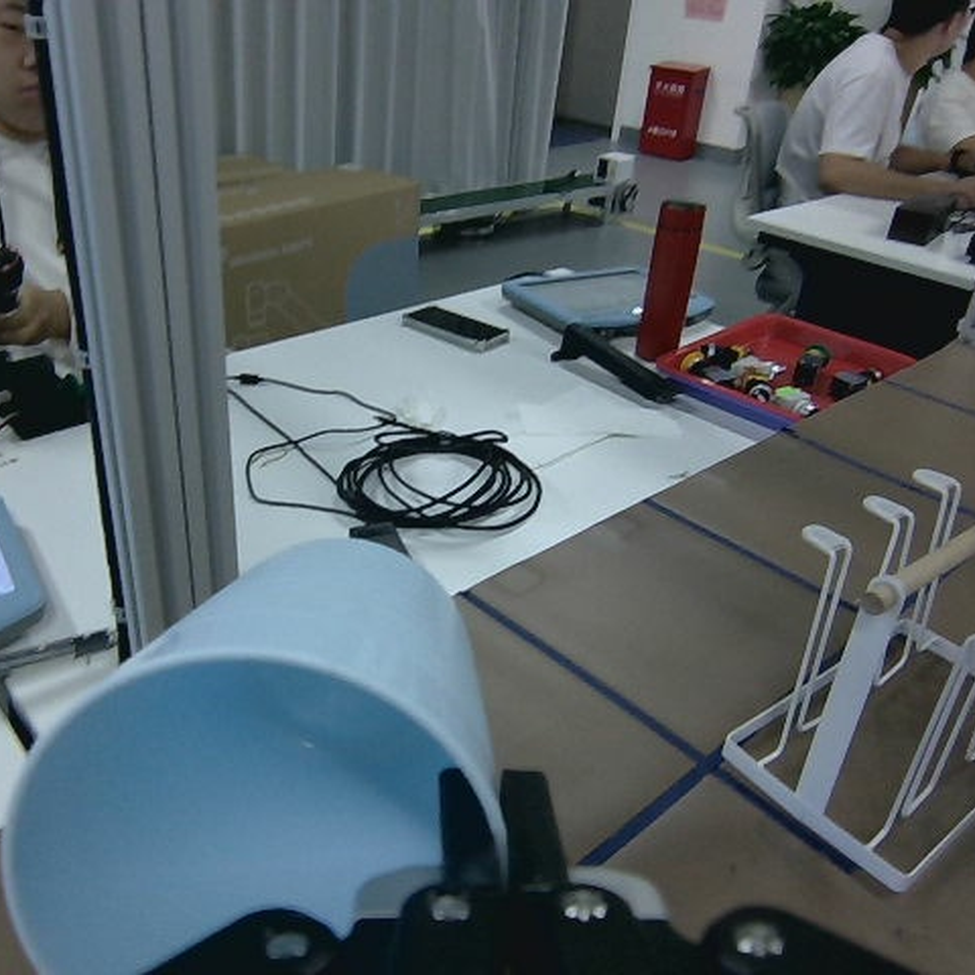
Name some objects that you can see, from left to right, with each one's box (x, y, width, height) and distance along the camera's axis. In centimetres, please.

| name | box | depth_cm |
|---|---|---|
| black cable coil | [337, 429, 203, 101] | 104.5 |
| smartphone | [402, 305, 108, 46] | 145.6 |
| red bottle | [636, 201, 69, 159] | 131.2 |
| red plastic tray | [654, 313, 260, 116] | 145.5 |

